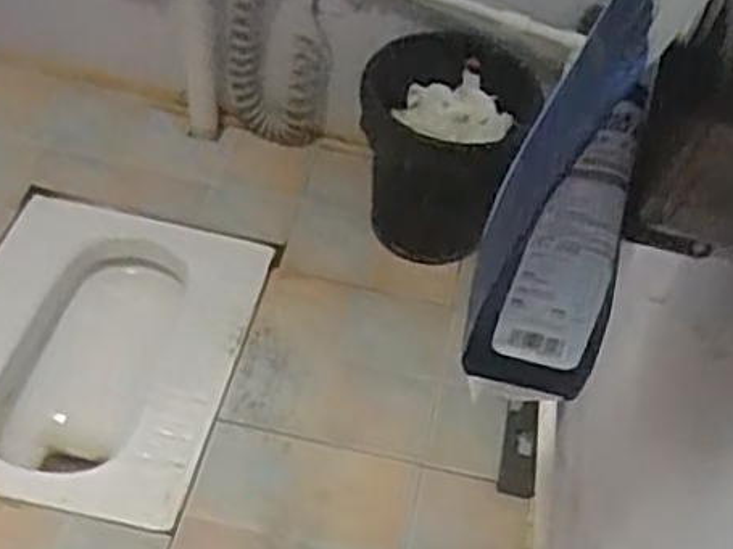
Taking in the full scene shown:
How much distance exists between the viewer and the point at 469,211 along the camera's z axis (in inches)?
59.73

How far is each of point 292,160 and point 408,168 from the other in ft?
0.807

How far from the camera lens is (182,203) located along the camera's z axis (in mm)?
1786

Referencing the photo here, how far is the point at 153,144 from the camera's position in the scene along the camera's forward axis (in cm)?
178.1

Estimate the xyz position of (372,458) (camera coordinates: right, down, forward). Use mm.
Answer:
(9, 259, 1393)

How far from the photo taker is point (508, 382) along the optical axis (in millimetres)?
720

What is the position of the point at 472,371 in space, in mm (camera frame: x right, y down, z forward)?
(77, 70, 711)

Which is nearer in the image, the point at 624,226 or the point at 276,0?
the point at 624,226

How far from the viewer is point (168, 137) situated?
1.775m

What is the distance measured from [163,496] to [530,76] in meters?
0.861

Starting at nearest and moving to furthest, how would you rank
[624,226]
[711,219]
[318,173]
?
[711,219], [624,226], [318,173]

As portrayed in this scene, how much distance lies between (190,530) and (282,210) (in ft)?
2.058

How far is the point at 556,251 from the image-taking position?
63.8 cm

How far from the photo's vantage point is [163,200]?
1799mm

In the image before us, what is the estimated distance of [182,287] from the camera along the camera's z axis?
1.591m

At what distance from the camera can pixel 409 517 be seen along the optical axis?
134.1 centimetres

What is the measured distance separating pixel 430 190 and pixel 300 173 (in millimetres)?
276

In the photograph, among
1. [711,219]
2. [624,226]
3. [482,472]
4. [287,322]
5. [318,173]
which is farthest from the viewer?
[318,173]

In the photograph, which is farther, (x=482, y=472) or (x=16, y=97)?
(x=16, y=97)

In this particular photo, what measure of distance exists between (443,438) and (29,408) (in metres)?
0.656

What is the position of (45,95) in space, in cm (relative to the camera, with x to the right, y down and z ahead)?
(-56.0, -31.3, 176.8)

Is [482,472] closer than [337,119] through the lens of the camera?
Yes

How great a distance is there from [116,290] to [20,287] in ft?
0.494
